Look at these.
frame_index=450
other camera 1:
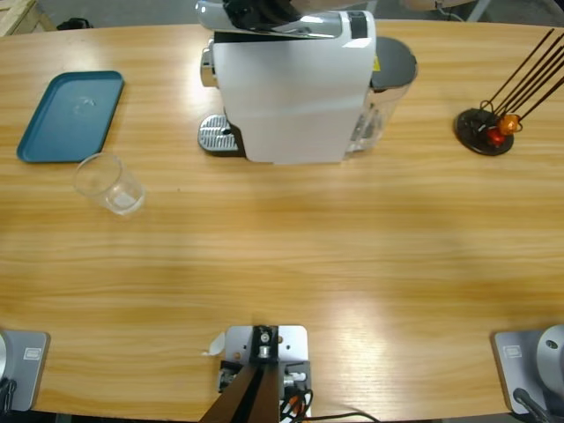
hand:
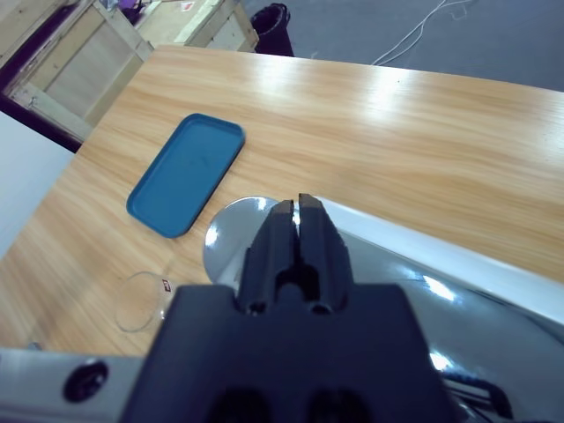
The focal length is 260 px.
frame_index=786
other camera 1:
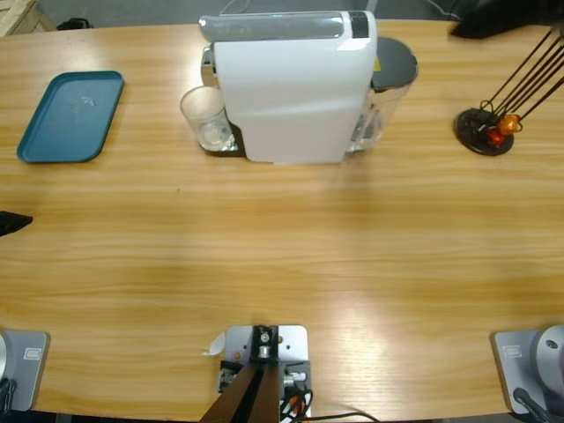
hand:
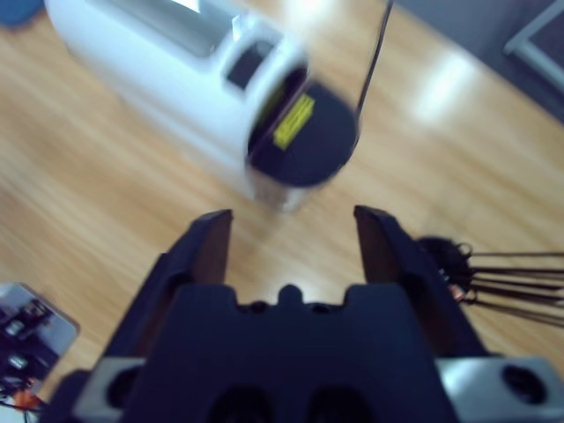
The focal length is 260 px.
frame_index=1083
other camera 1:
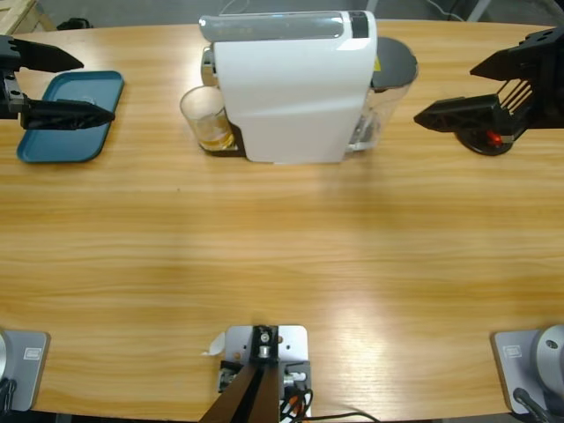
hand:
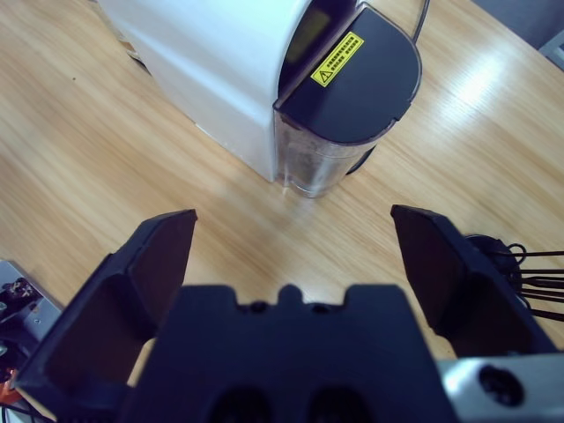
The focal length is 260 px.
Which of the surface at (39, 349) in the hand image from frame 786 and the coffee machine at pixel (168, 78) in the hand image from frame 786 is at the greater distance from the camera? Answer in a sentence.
Measured from the camera, the farther of the surface at (39, 349) in the hand image from frame 786 and the coffee machine at pixel (168, 78) in the hand image from frame 786 is the surface at (39, 349) in the hand image from frame 786.
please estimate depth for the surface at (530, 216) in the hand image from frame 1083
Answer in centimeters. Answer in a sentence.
Seen from the camera, the surface at (530, 216) in the hand image from frame 1083 lies at a depth of 34.7 centimetres.
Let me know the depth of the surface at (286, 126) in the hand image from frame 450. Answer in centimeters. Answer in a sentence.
In camera coordinates, the surface at (286, 126) in the hand image from frame 450 has a depth of 41.9 centimetres.
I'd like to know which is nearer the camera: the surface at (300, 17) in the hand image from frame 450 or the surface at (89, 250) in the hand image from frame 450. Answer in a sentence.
Between the surface at (89, 250) in the hand image from frame 450 and the surface at (300, 17) in the hand image from frame 450, the nearer to the camera turns out to be the surface at (89, 250) in the hand image from frame 450.
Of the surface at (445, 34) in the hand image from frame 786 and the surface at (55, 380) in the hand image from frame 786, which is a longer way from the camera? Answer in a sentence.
Seen from the camera, of the surface at (445, 34) in the hand image from frame 786 and the surface at (55, 380) in the hand image from frame 786 the further one is the surface at (445, 34) in the hand image from frame 786.
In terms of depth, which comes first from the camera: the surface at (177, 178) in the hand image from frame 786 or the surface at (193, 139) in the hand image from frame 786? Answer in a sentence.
Of the two, the surface at (177, 178) in the hand image from frame 786 and the surface at (193, 139) in the hand image from frame 786, the one nearest the camera is the surface at (193, 139) in the hand image from frame 786.
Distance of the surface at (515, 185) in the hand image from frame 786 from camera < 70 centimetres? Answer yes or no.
Yes
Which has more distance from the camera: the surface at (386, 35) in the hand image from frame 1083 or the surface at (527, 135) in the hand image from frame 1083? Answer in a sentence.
In terms of distance to the camera, between the surface at (527, 135) in the hand image from frame 1083 and the surface at (386, 35) in the hand image from frame 1083 the larger belongs to the surface at (527, 135) in the hand image from frame 1083.
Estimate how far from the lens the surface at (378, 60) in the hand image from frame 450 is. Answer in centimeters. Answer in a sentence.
Seen from the camera, the surface at (378, 60) in the hand image from frame 450 lies at a depth of 132.9 centimetres.
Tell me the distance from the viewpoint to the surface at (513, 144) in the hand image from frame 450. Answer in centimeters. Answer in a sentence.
The distance between the camera and the surface at (513, 144) in the hand image from frame 450 comes out to 30.2 centimetres.
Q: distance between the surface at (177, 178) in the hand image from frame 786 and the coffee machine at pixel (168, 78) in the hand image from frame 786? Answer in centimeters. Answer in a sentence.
The distance of the surface at (177, 178) in the hand image from frame 786 from the coffee machine at pixel (168, 78) in the hand image from frame 786 is about 20.6 centimetres.
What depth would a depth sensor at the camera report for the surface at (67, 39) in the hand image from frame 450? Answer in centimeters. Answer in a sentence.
Judging by eye, the surface at (67, 39) in the hand image from frame 450 is 71.8 centimetres from the camera.
